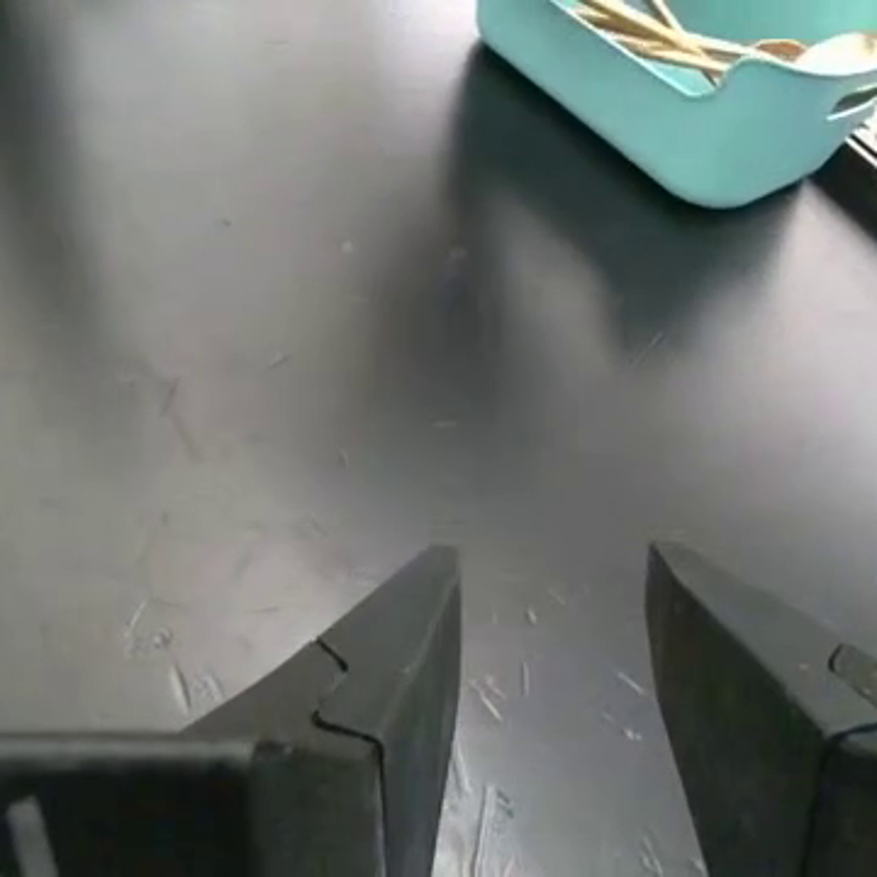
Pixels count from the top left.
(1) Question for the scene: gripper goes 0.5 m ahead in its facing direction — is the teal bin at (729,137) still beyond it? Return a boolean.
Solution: false
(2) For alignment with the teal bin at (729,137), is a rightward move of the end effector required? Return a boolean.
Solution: true
